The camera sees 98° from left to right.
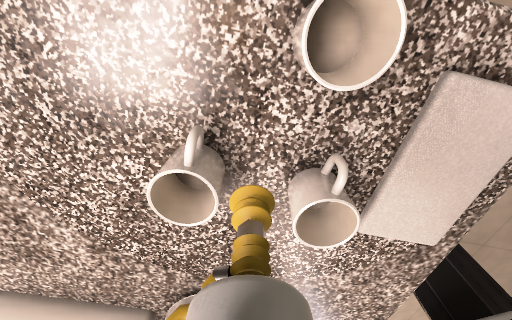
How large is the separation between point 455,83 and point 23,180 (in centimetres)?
58.2

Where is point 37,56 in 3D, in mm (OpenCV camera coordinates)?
(-246, -116, 253)

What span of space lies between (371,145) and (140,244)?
40.5cm

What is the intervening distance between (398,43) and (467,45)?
0.453 ft

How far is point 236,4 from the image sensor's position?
0.228m

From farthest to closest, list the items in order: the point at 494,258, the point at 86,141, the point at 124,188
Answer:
the point at 494,258
the point at 124,188
the point at 86,141

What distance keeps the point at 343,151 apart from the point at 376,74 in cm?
13.3

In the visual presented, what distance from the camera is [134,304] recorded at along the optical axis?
483 millimetres

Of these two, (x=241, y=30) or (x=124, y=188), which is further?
(x=124, y=188)

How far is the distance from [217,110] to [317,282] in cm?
38.0

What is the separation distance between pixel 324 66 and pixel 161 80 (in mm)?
188

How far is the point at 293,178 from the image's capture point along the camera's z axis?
320mm

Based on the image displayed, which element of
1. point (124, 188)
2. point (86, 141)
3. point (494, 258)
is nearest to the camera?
point (86, 141)

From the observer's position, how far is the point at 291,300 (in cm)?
6.3

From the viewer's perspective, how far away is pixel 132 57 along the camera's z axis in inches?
9.95

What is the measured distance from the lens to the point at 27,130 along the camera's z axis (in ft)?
0.971

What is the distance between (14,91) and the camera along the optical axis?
0.272 metres

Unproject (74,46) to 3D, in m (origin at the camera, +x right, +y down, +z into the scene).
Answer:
(-0.200, -0.125, 0.248)

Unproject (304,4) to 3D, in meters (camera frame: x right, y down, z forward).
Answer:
(0.049, -0.157, 0.228)

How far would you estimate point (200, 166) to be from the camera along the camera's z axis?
251 millimetres

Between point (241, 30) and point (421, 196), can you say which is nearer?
point (241, 30)

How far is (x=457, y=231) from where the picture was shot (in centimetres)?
37.2
